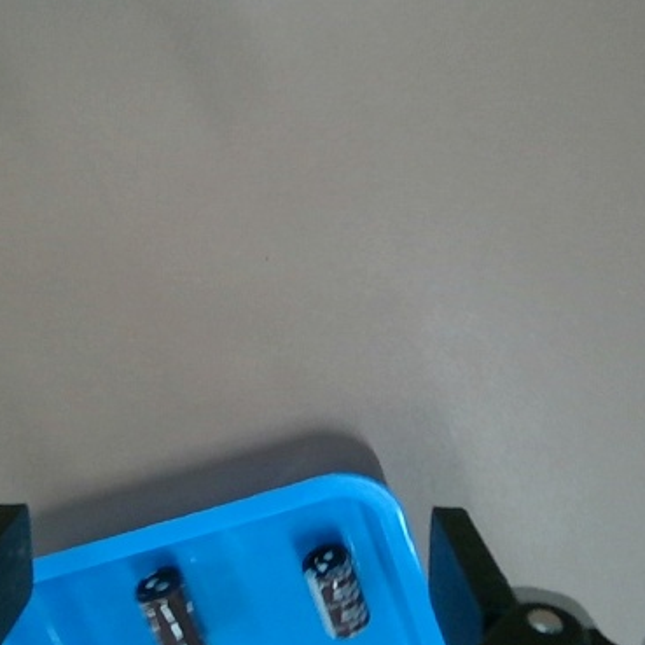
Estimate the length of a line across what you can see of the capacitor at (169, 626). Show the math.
True span ≈ 2.5 cm
Opposite edges: (153, 633), (193, 617)
Span in pixels = sqrt((193 - 153)^2 + (633 - 617)^2) = 43 px
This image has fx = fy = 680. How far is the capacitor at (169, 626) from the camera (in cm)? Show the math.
Depth = focal length * true span / span in pixels = 680 * 2.5 / 43 = 39.5 cm
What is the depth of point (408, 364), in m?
0.387
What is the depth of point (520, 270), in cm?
37.2
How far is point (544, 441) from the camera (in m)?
0.399
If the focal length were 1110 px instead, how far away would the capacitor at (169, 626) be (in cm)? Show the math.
Depth = focal length * true span / span in pixels = 1110 * 2.5 / 43 = 64.5 cm
